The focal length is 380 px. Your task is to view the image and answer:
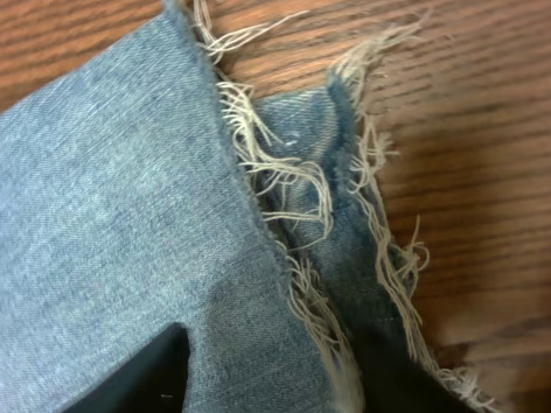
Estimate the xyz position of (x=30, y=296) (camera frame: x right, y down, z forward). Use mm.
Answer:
(-88, 33, 134)

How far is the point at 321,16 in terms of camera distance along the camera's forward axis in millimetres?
101

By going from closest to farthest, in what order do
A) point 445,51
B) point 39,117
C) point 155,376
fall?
point 155,376 < point 445,51 < point 39,117

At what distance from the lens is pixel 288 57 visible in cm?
10.5

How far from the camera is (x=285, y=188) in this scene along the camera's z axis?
0.109 m

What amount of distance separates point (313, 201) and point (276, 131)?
0.022m

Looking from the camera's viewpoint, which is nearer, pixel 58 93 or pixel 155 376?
pixel 155 376

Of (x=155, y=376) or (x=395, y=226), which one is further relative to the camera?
(x=395, y=226)

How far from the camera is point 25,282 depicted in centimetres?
13.4

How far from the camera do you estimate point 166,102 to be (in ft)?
0.355

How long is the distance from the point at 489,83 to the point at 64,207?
5.13 inches

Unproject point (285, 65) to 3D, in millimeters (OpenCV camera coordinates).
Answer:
(3, -39, 105)

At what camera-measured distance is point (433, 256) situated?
0.336 feet

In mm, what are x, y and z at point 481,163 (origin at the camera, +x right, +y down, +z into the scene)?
(52, -11, 97)

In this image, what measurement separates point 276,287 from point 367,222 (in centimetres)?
3.1

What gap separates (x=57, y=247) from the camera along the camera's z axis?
12.8cm

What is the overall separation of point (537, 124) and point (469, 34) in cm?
2.8

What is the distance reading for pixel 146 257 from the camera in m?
0.119

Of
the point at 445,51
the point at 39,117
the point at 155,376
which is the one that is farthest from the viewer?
the point at 39,117

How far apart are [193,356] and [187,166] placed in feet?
0.192

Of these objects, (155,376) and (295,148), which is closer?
(155,376)

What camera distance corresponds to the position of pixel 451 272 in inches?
4.00

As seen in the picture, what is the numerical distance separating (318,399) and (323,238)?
0.045 m
